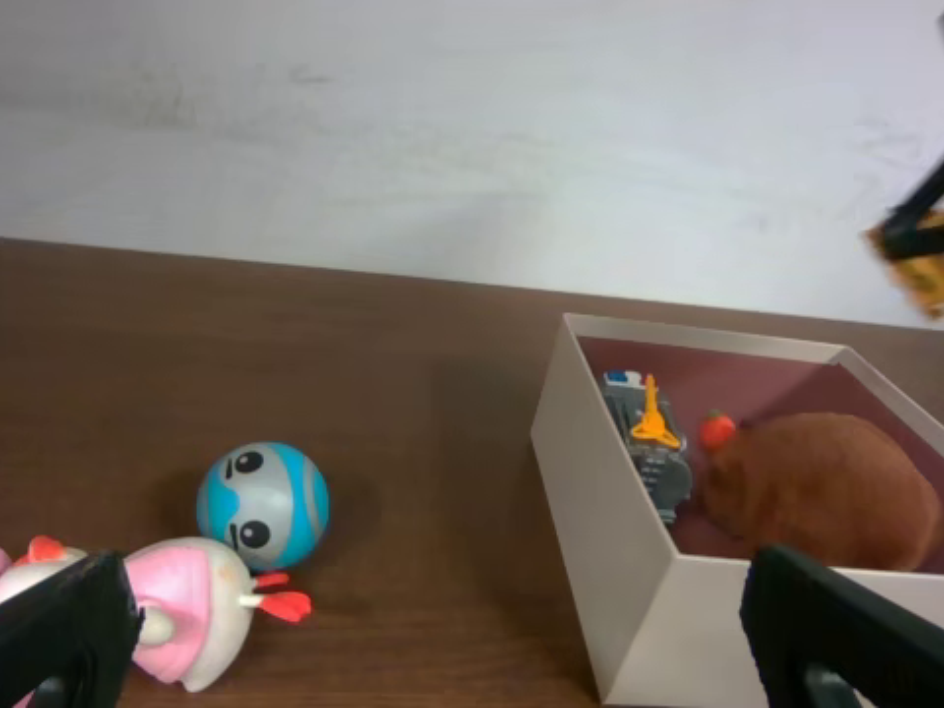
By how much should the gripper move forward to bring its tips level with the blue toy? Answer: Roughly 14.4 centimetres ahead of the tips.
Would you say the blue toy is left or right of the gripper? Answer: Pretty sure it's left.
